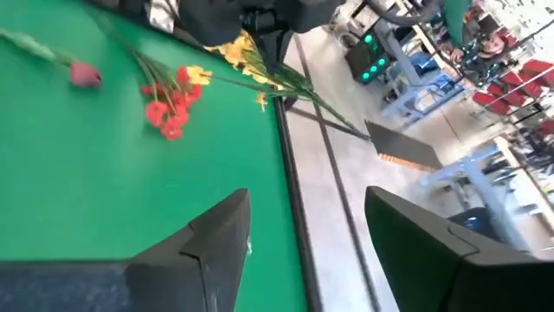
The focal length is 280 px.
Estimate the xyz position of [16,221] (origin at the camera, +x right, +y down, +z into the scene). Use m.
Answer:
(-0.304, 0.079, 0.325)

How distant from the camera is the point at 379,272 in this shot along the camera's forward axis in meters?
1.893

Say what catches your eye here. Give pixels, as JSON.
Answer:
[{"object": "yellow spray", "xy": [247, 59]}]

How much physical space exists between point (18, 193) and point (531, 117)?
5123mm

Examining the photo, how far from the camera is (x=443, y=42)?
10.128 ft

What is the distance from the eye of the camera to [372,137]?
9.487ft

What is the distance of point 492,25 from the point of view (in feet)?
10.281

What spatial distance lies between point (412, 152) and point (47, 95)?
341.7 cm

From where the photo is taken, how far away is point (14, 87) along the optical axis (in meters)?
0.399

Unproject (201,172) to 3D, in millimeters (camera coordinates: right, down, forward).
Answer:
(-135, 35, 505)

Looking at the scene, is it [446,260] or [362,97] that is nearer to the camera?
[446,260]

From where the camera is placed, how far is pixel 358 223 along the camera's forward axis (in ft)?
6.709

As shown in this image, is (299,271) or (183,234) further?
(299,271)

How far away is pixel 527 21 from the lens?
3160 mm

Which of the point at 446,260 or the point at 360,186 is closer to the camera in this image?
the point at 446,260

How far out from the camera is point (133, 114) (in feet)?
1.601

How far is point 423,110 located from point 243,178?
11.832 feet

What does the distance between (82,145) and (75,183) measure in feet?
0.208
